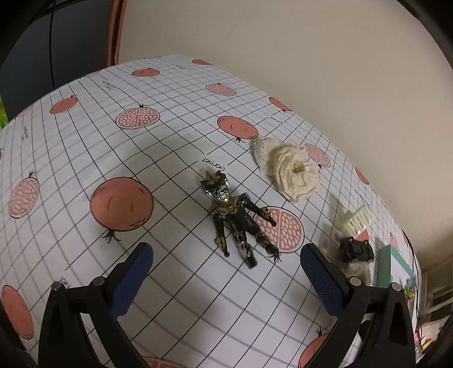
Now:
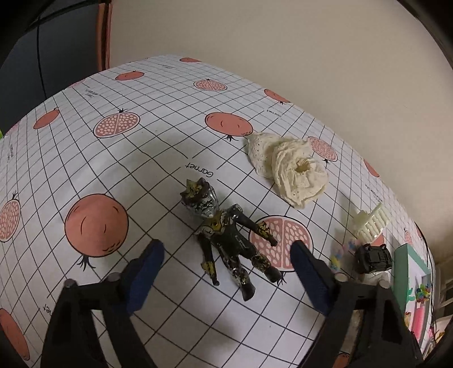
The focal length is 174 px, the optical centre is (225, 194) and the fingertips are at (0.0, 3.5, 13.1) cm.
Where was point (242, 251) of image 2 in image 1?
[249, 229]
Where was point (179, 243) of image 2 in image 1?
[197, 222]
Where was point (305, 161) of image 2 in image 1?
[301, 164]
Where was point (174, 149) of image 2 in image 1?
[192, 145]
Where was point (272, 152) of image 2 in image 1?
[275, 154]
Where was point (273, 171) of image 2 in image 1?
[274, 171]
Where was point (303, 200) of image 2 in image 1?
[298, 196]
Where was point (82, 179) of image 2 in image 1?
[108, 163]
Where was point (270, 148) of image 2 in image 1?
[273, 151]
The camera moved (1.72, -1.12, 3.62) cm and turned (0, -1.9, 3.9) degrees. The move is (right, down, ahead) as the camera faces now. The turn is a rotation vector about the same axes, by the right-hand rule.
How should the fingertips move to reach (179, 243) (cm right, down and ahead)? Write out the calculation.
Same point in image 1: (197, 222)
Lens distortion: small
Without the rotation = (197, 222) rotated by (0, 1.9, -3.9) degrees = (205, 224)
Parallax in x = 205 - 179 = 26 px
Pixels from centre = 205 - 225 = -20 px
Depth = (focal length * move right - pixels from centre * move ahead) / parallax = (174 * 1.72 - (-20) * 3.62) / 26 = (299.28 - (-72.4)) / 26 = 371.68 / 26 = 14.3 cm
Right of the camera ≈ -4.0 cm
Down from the camera ≈ 4.2 cm
Offset = (right, down, depth) - fingertips = (-4.0, 4.2, 14.3) - (0.0, 3.5, 13.1) = (-4.0, 0.7, 1.2) cm
Would the fingertips close on that exact spot? maybe
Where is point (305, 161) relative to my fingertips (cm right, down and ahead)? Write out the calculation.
Same point in image 1: (301, 164)
Lens distortion: small
Without the rotation = (301, 164) rotated by (0, 1.9, -3.9) degrees = (306, 158)
Parallax in y = 158 - 161 = -3 px, too small to triangulate
Estimated depth ≈ 18.2 cm
Right of the camera ≈ 9.2 cm
Down from the camera ≈ -3.8 cm
Offset = (right, down, depth) - fingertips = (9.2, -3.8, 18.2) - (0.0, 3.5, 13.1) = (9.2, -7.3, 5.1) cm
Would the fingertips close on that exact spot? no
